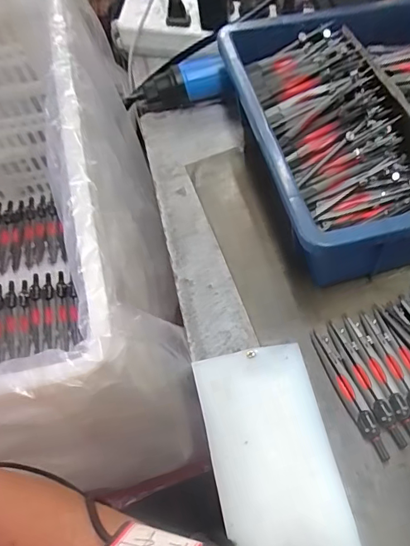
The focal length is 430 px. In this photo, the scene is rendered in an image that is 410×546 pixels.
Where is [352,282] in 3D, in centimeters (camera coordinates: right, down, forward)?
(14.3, 1.1, 41.3)

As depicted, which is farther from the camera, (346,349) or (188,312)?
(188,312)

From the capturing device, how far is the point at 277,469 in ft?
0.995

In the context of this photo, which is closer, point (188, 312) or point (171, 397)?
point (171, 397)

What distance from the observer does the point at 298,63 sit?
499mm

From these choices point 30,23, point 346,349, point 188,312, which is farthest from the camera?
point 30,23

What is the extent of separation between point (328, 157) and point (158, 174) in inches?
7.11

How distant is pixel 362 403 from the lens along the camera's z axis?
0.324 m

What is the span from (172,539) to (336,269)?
0.268 metres

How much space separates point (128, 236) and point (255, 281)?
115 mm

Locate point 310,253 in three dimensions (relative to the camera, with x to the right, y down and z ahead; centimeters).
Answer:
(8.8, -1.2, 36.4)

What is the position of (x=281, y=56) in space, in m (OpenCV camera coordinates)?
(0.088, -0.201, 0.515)

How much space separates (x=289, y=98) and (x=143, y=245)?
200mm

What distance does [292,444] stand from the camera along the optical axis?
1.027 feet

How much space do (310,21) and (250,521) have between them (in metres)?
0.495

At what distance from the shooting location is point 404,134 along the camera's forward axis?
0.438 m

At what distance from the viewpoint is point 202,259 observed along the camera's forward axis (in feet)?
1.484

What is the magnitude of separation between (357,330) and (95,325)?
214 millimetres

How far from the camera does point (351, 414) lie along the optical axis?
0.321 meters

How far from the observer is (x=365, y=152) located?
1.442 ft

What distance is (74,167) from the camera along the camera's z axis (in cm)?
39.8

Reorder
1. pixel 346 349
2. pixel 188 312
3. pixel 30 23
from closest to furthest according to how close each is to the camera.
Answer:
pixel 346 349 < pixel 188 312 < pixel 30 23
